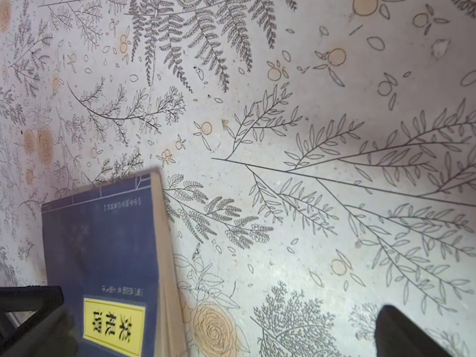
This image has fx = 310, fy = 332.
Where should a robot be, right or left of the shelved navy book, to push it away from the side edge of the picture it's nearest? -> left
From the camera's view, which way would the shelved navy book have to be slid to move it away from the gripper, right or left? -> left
